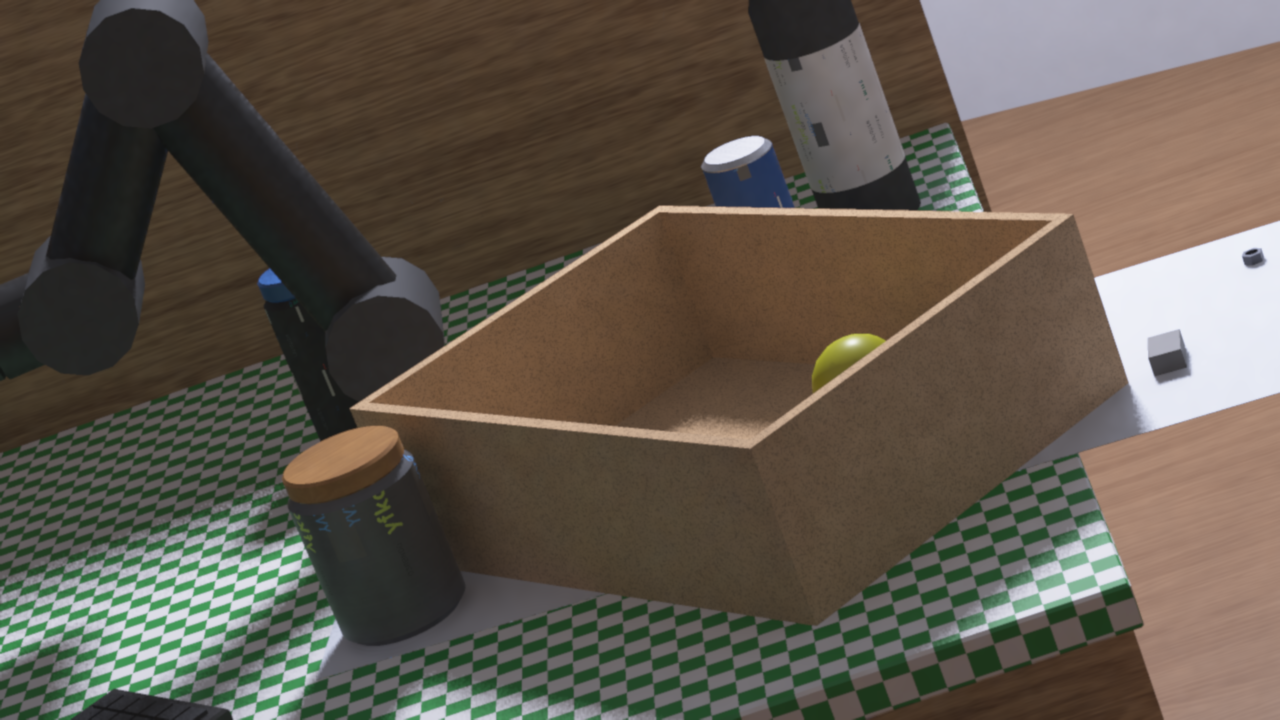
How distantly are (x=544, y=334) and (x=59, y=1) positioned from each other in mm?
597

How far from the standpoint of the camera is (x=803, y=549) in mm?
2026

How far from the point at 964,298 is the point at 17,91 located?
0.98 metres

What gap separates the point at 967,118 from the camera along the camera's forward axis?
4.78 meters

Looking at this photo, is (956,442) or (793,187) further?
(793,187)

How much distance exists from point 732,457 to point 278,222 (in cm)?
51.6

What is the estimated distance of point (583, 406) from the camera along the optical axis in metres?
2.42

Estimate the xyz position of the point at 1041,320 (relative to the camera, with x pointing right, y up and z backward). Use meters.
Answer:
(0.249, 0.024, -2.146)

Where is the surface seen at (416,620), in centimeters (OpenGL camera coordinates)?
(-14.3, -16.7, -222.1)

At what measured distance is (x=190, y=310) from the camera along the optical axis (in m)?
2.84

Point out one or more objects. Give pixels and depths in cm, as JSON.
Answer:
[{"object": "jar", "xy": [373, 536], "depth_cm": 219.8}]

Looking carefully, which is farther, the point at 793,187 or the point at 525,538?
the point at 793,187

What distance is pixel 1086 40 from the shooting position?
469.2 centimetres

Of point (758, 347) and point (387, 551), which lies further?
point (758, 347)

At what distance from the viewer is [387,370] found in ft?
7.97

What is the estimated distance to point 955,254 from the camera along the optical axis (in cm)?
224.5

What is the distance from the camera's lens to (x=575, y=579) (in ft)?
7.23

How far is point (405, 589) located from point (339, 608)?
0.161 ft
